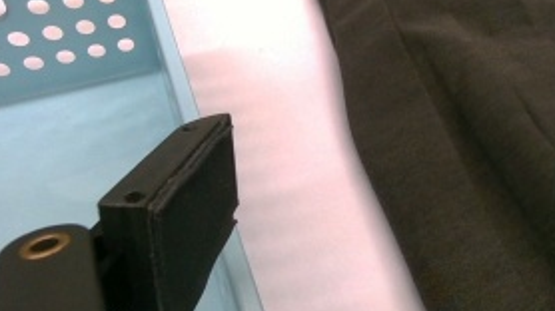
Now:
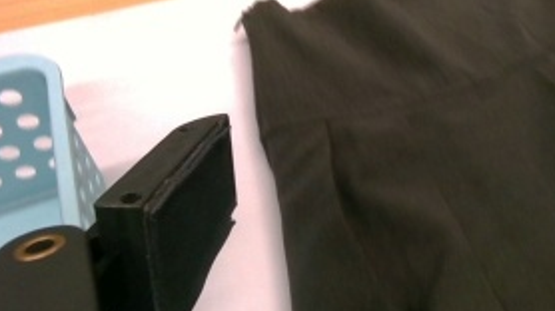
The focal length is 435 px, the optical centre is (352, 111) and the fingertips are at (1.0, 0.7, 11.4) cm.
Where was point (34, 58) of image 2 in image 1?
out of view
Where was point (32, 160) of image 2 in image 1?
[106, 39]
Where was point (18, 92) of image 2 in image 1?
out of view
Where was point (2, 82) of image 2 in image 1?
out of view
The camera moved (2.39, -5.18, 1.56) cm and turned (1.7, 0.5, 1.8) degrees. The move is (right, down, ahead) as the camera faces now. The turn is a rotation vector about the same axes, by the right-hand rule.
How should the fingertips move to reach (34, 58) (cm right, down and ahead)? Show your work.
Same point in image 1: out of view, so can't triangulate
Depth ≈ 18.5 cm
Right of the camera ≈ -13.7 cm
Down from the camera ≈ -2.3 cm
Offset = (right, down, depth) − fingertips = (-13.7, -2.3, 18.5) − (1.0, 0.7, 11.4) = (-14.7, -3.0, 7.1) cm
Is that point where the fingertips would close? no
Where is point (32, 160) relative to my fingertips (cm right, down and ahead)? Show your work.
Same point in image 1: (106, 39)
Lens distortion: small
Corrected for the turn = (106, 39) rotated by (-1.7, -0.5, -1.8) degrees = (100, 60)
Disparity in y = 60 − 160 = -100 px
Pixels from centre = 60 − 111 = -51 px
Depth = (focal length × move down − pixels from centre × move ahead) / disparity = (435 × (-5.18) − (-51) × 1.56) / (-100) = (-2253.3 − (-79.56)) / (-100) = -2173.74 / (-100) = 21.7 cm
Right of the camera = (x − centre x) × depth / focal length = (32 − 352) × 21.7 / 435 = -16.0 cm
Down from the camera = (y − centre y) × depth / focal length = (160 − 111) × 21.7 / 435 = 2.4 cm
Offset = (right, down, depth) − fingertips = (-16.0, 2.4, 21.7) − (1.0, 0.7, 11.4) = (-17.0, 1.7, 10.3) cm
Is that point where the fingertips would close? no
